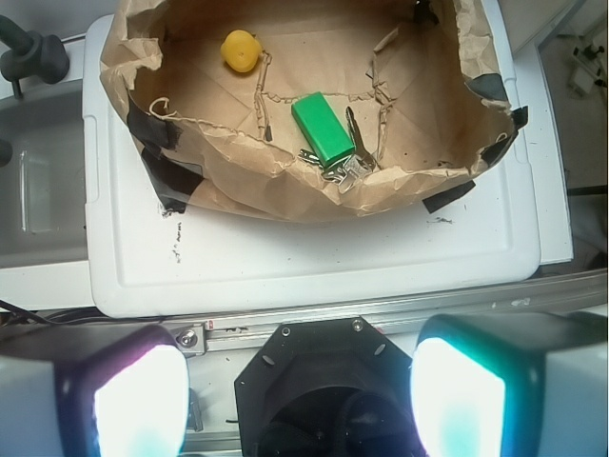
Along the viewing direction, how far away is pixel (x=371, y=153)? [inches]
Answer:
11.1in
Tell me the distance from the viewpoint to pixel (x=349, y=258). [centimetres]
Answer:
28.5cm
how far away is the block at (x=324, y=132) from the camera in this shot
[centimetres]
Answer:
26.7cm
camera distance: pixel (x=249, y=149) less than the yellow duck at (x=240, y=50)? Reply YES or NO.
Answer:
YES
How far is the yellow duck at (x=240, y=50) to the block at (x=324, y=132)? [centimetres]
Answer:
10.4cm
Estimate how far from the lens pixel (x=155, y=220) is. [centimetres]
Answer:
28.4cm
